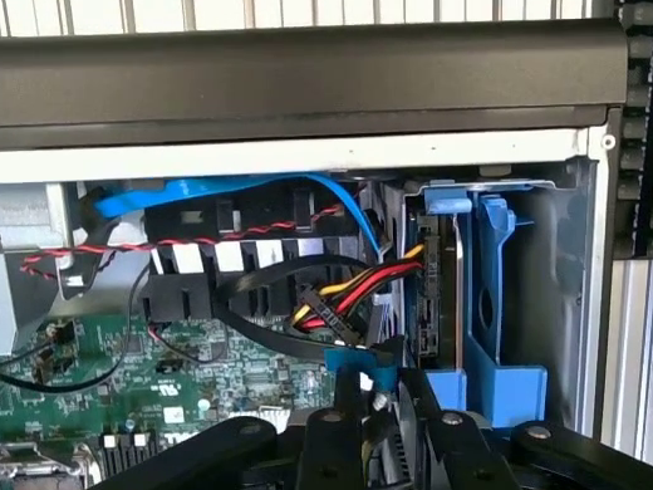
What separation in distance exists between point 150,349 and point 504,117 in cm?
28.1

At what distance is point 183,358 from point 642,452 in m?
0.37

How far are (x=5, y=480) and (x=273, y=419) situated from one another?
0.20 metres

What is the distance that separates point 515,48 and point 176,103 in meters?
0.12

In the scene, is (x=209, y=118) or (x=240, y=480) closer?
(x=240, y=480)

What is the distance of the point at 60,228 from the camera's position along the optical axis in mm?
180

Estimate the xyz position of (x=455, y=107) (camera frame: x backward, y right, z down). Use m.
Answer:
(-0.165, 0.043, -0.046)

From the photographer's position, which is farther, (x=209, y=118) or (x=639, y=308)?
(x=639, y=308)

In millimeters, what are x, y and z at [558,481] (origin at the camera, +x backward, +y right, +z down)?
(-93, 45, 46)

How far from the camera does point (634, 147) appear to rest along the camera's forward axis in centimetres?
30.5

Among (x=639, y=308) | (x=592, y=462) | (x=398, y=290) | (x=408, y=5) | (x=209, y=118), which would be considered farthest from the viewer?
(x=639, y=308)

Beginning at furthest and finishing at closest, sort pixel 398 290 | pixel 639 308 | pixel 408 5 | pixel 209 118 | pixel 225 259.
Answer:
pixel 639 308 → pixel 408 5 → pixel 225 259 → pixel 398 290 → pixel 209 118

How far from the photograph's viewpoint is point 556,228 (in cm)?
21.5

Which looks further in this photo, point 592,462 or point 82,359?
point 82,359

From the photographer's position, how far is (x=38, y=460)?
1.160 feet

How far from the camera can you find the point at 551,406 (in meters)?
0.21

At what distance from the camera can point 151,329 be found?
0.32 meters

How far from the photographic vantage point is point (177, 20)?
1.075ft

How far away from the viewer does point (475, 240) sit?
240mm

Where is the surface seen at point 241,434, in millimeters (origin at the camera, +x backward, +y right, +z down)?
(-100, -17, 38)

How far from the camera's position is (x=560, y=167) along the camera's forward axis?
0.18 metres

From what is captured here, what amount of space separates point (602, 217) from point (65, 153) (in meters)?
0.19

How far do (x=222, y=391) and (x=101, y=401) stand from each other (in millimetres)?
86
